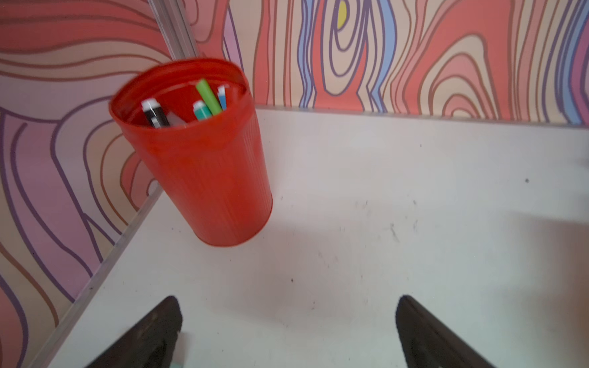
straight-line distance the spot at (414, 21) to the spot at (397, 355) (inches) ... 15.1
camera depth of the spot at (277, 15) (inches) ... 13.7
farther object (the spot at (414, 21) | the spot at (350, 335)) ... spot at (414, 21)
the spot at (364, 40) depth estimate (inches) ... 13.8
